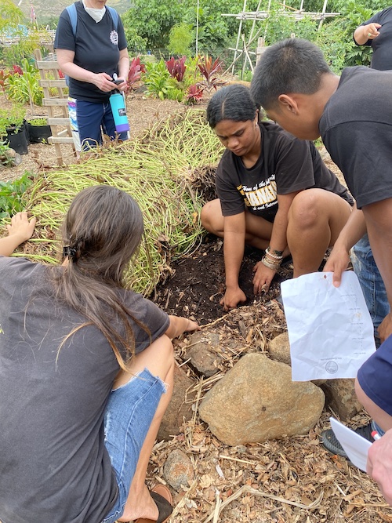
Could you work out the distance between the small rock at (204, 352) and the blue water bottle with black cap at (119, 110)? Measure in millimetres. About 1477 millimetres.
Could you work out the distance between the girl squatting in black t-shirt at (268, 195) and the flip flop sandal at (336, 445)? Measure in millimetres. About 903 millimetres.
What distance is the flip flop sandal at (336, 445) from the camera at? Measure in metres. About 1.832 metres.
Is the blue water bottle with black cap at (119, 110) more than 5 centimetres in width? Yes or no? Yes.
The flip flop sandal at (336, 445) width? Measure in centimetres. About 9.8 centimetres.
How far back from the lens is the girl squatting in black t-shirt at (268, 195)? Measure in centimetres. About 222.2 centimetres.
